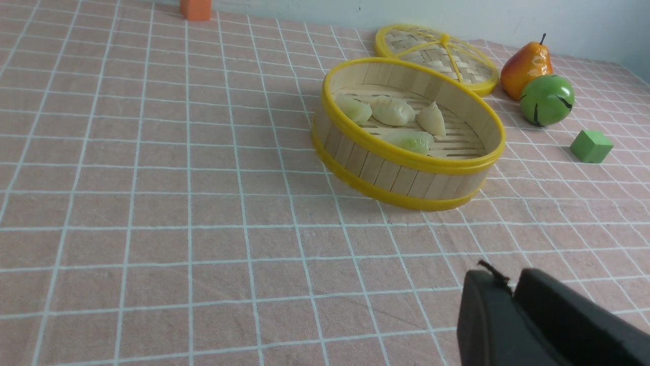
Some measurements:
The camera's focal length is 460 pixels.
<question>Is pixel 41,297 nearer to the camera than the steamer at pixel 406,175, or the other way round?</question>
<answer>Pixel 41,297</answer>
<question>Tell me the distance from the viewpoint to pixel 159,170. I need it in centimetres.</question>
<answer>46 centimetres</answer>
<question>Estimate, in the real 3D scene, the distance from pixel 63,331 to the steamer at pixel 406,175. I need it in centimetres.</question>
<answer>33 centimetres</answer>
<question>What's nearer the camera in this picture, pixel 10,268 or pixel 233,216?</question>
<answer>Pixel 10,268</answer>
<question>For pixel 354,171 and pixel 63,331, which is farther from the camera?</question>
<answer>Pixel 354,171</answer>
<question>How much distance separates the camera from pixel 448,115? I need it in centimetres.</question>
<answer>61 centimetres</answer>
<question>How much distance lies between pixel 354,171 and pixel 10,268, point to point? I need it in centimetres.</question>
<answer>32 centimetres</answer>
